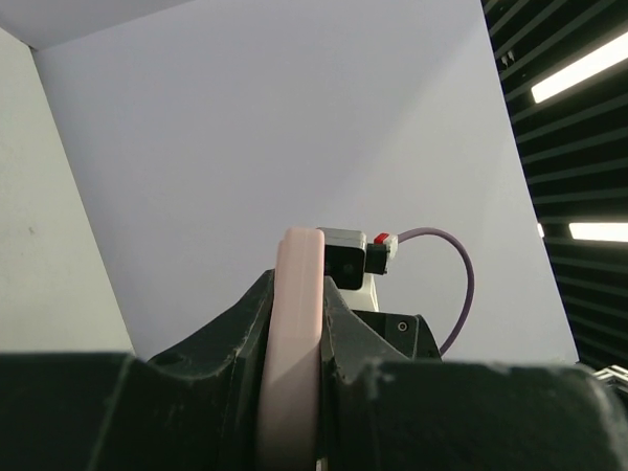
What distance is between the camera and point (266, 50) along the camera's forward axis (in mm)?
870

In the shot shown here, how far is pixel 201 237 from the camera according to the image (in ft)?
2.83

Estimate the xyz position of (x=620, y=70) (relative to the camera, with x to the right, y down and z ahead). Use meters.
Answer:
(1.524, -0.821, 2.028)

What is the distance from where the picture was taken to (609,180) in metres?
2.33

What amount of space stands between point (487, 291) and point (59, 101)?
3.307 ft

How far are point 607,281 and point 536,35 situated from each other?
1627 mm

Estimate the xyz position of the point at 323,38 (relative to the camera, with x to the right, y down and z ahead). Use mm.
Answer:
(21, -423, 877)

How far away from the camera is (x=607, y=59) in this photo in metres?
2.05

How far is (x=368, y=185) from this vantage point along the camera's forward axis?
2.936 feet

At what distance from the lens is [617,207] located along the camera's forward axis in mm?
2379

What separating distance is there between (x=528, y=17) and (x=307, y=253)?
3093 millimetres

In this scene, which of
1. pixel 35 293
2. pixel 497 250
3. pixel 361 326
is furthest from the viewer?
pixel 497 250

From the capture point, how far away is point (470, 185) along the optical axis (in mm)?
916

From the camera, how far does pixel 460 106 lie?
90.5cm

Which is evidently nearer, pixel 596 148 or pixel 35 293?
pixel 35 293

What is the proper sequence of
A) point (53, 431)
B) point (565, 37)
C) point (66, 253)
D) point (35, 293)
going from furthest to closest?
point (565, 37), point (66, 253), point (35, 293), point (53, 431)

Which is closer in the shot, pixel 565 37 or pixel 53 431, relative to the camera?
pixel 53 431

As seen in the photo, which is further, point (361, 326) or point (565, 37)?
point (565, 37)

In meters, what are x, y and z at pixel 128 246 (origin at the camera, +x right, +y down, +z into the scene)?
(-0.386, 0.023, 0.851)

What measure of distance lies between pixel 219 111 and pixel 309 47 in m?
0.24

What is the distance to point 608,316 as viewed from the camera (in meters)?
2.76

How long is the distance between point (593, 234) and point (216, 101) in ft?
8.62

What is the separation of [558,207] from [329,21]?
2642 mm
